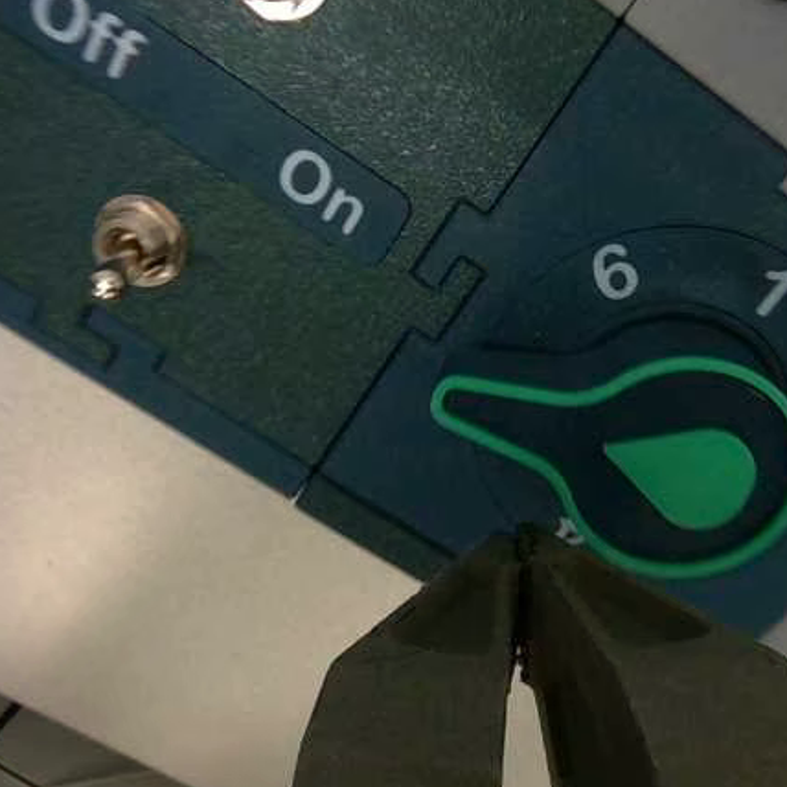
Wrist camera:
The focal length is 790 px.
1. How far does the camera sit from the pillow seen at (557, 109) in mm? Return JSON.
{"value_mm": null}
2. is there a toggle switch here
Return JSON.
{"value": true}
